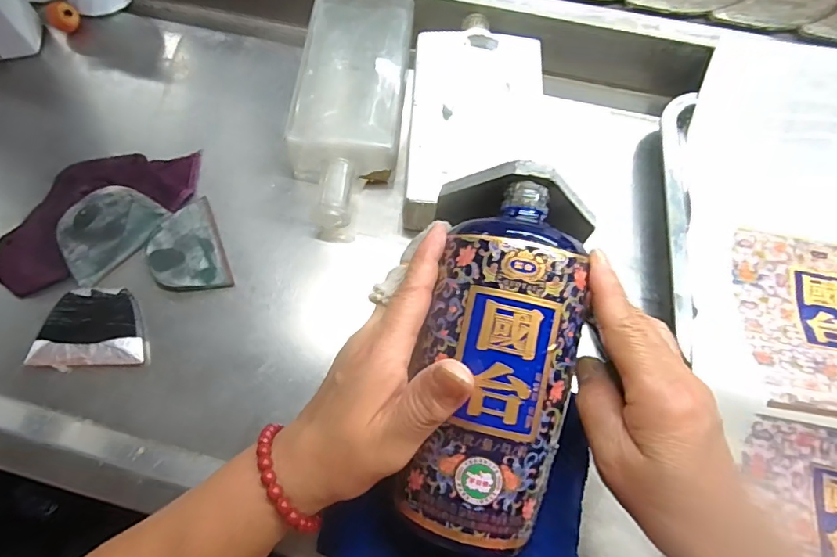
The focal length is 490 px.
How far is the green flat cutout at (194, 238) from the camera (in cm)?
39.4
